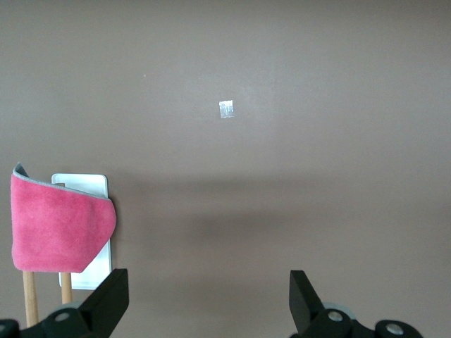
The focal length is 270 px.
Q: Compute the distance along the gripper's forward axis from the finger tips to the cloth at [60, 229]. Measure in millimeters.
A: 256
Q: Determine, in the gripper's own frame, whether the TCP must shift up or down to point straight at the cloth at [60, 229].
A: down
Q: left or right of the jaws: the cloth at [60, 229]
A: left
